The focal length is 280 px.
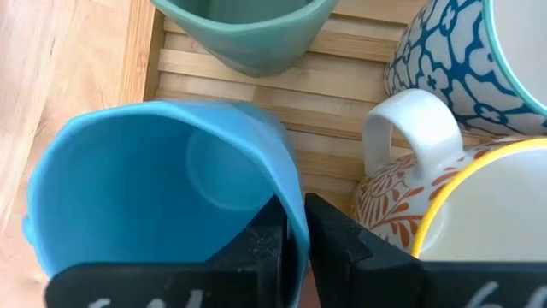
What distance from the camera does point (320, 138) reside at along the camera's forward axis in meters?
0.19

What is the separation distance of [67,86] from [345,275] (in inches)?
8.76

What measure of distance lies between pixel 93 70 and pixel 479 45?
0.728 ft

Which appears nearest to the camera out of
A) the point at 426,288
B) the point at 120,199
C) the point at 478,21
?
the point at 426,288

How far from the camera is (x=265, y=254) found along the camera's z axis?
0.06 m

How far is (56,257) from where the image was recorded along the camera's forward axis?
8.8 centimetres

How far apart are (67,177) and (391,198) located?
117 millimetres

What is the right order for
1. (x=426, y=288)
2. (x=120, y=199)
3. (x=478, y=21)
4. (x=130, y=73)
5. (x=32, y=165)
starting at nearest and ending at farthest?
1. (x=426, y=288)
2. (x=478, y=21)
3. (x=120, y=199)
4. (x=130, y=73)
5. (x=32, y=165)

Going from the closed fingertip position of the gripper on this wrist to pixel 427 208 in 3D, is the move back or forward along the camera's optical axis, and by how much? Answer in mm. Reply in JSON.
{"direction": "back", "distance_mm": 26}

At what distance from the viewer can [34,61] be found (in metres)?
0.20

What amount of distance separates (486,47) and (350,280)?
0.08 metres

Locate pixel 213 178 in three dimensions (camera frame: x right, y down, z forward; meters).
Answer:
(-0.035, 0.014, 0.167)

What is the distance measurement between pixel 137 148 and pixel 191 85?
0.276 ft

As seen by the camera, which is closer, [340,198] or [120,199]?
[120,199]

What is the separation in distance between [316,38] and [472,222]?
0.15m

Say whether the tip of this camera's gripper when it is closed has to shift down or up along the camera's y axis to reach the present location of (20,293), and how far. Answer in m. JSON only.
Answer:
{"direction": "down", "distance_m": 0.082}

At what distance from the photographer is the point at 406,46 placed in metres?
0.14

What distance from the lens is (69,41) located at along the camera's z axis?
0.20m

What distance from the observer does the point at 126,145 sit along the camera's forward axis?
11.3 cm

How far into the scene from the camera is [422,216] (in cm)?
8.3

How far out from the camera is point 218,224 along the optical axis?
155 millimetres

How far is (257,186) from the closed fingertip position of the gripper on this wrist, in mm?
59

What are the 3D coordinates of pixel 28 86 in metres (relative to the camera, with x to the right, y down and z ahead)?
(-0.175, -0.049, 0.196)

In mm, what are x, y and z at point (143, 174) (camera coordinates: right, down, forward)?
(-61, 9, 131)

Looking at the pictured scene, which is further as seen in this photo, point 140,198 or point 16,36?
point 16,36

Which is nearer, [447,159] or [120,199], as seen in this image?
[447,159]

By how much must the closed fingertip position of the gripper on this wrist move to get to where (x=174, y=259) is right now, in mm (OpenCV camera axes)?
(-54, 28, 15)
